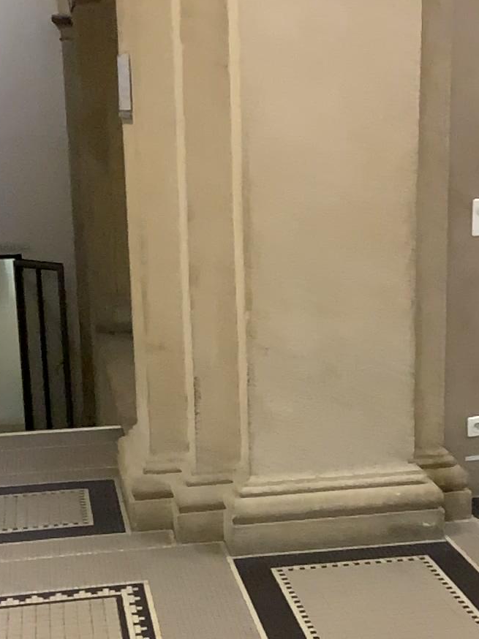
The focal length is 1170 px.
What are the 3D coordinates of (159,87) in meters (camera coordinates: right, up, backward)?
(-0.30, 0.86, -4.39)

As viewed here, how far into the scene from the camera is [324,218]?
4.19 meters

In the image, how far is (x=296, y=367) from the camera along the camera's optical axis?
4.26 metres

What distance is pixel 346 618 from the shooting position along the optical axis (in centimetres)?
367

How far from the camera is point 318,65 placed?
4088 mm

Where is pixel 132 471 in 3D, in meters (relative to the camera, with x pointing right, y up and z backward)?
(-0.44, -0.63, -4.79)

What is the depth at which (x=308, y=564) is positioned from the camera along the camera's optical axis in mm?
4150

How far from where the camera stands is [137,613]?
377 cm

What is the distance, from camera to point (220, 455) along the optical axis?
439 cm

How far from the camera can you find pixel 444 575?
13.2ft

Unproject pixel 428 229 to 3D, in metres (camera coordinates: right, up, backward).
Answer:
(0.72, 0.34, -4.46)

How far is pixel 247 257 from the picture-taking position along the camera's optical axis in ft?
13.7
